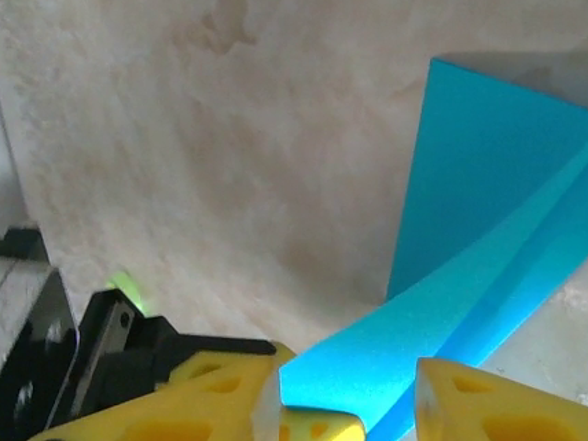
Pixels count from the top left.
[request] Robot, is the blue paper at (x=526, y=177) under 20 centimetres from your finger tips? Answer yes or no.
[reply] yes
